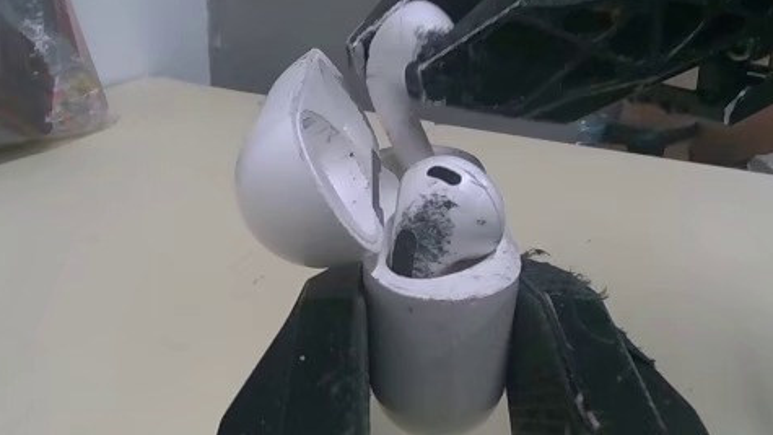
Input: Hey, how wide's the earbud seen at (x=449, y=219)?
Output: ~0.013 m
